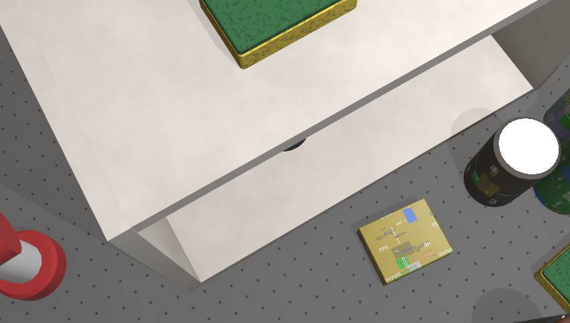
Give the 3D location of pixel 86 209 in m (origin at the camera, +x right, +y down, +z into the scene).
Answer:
(-0.234, 0.057, 0.706)

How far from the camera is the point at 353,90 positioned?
1.340 feet

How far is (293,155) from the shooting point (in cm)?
70.4

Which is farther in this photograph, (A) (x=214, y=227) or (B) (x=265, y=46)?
(A) (x=214, y=227)

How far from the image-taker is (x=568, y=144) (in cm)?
61.0

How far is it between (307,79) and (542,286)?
420 millimetres

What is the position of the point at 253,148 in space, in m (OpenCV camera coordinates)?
(-0.021, -0.009, 0.397)

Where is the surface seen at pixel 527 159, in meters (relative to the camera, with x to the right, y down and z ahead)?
(0.238, -0.002, 0.586)

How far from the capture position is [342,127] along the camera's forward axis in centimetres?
71.4

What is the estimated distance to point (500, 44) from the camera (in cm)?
74.1

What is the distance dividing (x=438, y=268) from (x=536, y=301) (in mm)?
112

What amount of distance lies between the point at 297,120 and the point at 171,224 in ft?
1.071

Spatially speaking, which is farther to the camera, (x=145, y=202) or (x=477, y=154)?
(x=477, y=154)

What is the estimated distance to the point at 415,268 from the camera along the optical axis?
2.129ft

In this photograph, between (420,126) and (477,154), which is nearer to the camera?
(477,154)

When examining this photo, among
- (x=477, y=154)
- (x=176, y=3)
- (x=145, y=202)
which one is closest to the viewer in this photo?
(x=145, y=202)

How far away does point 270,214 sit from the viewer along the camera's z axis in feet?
2.239

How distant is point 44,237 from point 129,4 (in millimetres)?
339

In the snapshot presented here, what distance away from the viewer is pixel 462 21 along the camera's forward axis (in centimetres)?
42.3

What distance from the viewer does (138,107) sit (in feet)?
1.338

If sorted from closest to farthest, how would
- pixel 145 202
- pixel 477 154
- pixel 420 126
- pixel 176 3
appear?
1. pixel 145 202
2. pixel 176 3
3. pixel 477 154
4. pixel 420 126

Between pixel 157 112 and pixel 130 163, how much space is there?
0.039 metres

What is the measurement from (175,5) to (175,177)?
0.130 meters
